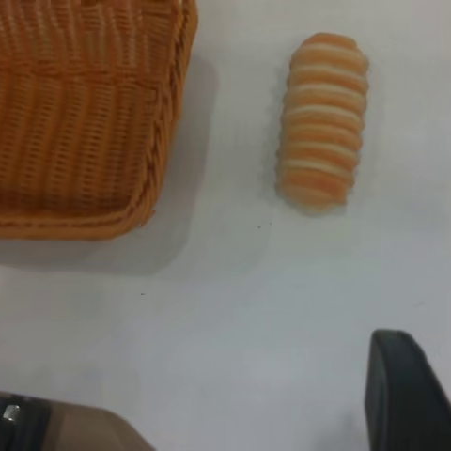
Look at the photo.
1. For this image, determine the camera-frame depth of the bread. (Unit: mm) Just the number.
424
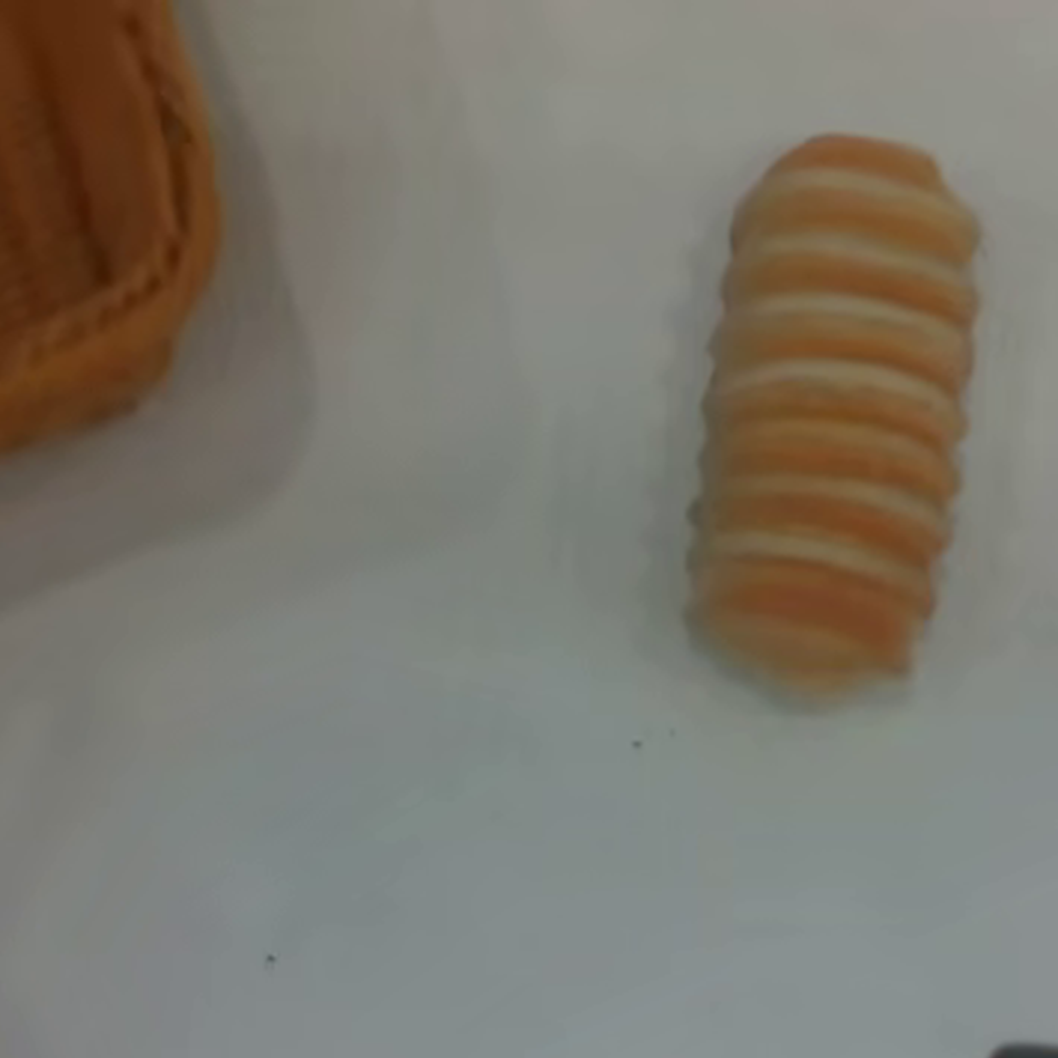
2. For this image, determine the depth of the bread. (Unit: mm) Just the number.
428
